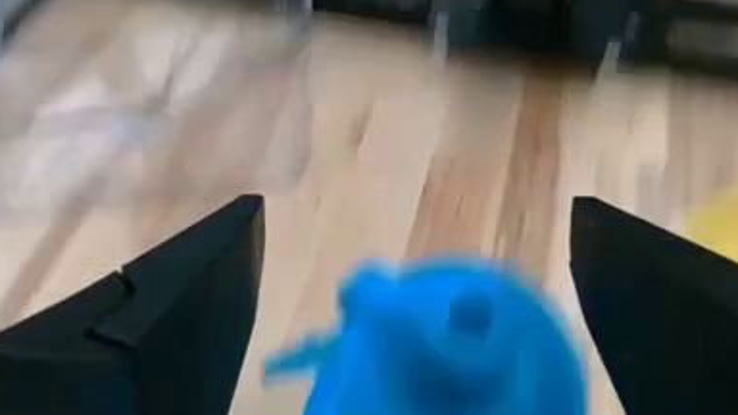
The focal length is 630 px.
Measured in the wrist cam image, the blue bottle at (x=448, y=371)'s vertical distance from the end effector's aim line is 28 mm down.
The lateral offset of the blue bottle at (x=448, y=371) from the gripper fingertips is 6 mm to the right.
